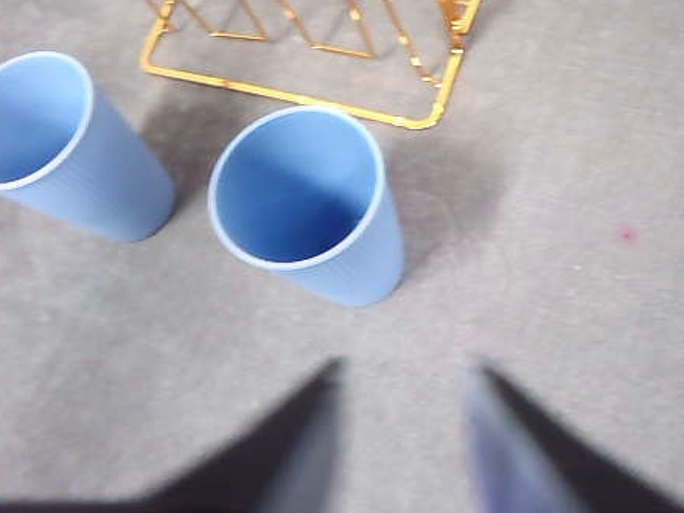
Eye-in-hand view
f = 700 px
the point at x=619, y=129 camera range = 15.7 in
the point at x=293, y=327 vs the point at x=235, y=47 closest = The point at x=293, y=327
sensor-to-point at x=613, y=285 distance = 14.6 in
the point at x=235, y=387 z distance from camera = 16.3 in
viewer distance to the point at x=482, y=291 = 15.4 in
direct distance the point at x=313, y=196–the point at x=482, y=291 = 4.3 in
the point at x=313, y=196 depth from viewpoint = 15.6 in
